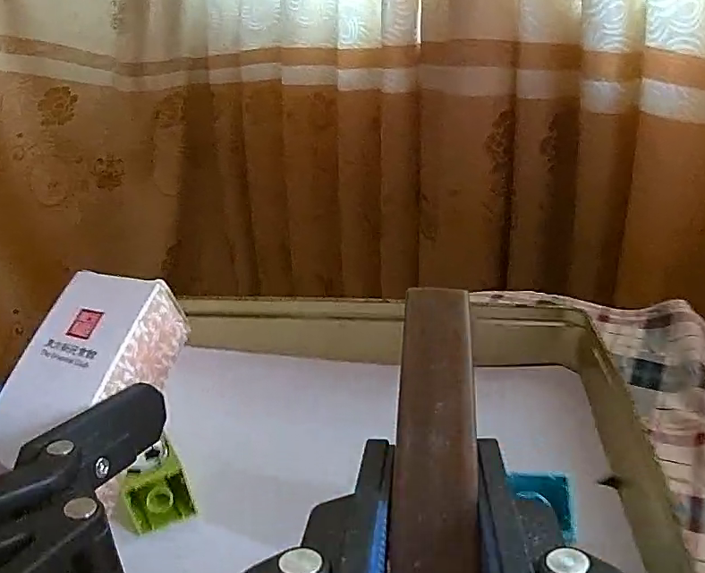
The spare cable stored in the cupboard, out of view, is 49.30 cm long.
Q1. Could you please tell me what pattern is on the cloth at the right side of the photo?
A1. The cloth has a plaid, checked pattern.

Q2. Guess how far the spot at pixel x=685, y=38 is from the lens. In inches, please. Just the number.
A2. 15

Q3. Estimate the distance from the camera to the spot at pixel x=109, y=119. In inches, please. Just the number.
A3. 40

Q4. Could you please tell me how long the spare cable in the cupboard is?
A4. The spare cable is 49.30 cm long.

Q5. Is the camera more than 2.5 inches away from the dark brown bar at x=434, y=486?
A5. Yes.

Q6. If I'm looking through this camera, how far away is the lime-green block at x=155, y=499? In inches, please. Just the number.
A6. 9

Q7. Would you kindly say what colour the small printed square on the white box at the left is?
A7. The small printed square is red.

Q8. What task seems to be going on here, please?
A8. Gripping and moving a bar

